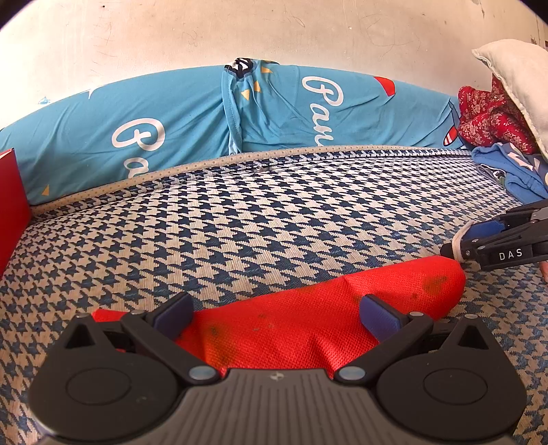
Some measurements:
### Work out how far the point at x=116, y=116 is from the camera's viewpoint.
Depth: 29.8 cm.

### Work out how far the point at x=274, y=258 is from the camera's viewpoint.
Depth: 21.1 cm.

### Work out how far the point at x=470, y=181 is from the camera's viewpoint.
Depth: 37.9 cm.

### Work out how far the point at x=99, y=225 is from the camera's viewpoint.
Depth: 24.6 cm.

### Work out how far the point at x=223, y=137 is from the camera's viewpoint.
Depth: 36.4 cm.

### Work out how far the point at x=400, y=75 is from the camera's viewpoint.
Depth: 51.6 cm.

